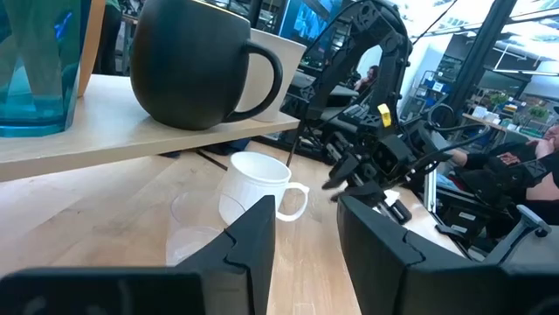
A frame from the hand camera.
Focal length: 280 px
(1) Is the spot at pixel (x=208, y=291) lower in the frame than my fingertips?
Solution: Yes.
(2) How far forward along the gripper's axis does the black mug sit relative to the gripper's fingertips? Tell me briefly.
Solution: Still 13.7 cm.
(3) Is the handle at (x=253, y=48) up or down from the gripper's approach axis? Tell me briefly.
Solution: It's up in the gripper's frame.
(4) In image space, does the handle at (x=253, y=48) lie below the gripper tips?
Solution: No.
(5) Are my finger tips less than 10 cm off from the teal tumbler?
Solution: No
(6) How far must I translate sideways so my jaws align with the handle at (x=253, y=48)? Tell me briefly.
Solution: For the handle at (x=253, y=48): 3.5 cm left.
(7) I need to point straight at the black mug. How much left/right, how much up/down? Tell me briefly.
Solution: Slide 7.8 cm left and 6.4 cm up.
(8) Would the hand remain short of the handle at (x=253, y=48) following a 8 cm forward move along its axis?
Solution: Yes
